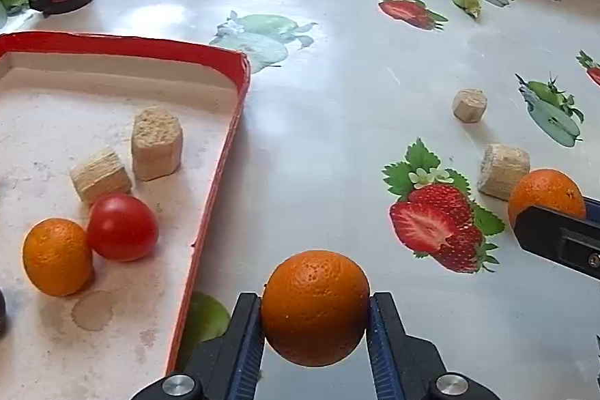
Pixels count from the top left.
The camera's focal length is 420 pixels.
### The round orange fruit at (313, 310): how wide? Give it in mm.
29mm

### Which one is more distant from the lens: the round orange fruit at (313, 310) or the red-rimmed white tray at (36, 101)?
the red-rimmed white tray

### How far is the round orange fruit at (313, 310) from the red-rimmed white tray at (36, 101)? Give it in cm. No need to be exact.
25cm

